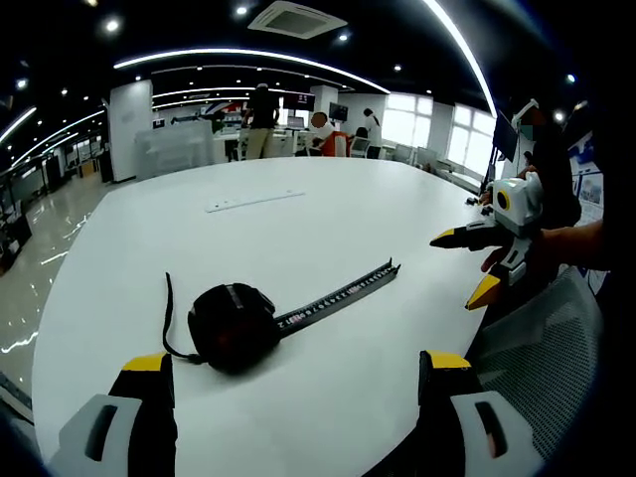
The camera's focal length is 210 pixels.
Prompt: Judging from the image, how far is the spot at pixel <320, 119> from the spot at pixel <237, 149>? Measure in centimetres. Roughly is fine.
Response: around 154 cm

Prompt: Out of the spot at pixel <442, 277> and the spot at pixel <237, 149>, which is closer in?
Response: the spot at pixel <442, 277>

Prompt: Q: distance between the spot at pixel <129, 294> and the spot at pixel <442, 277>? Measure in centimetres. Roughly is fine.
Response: around 56 cm

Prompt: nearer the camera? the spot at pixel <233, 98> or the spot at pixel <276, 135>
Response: the spot at pixel <276, 135>

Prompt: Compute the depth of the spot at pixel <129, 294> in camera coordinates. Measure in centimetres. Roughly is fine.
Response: around 24 cm

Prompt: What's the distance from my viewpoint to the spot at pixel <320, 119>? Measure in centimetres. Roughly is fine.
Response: around 281 cm

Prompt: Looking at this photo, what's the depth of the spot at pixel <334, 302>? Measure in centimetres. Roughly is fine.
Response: around 28 cm

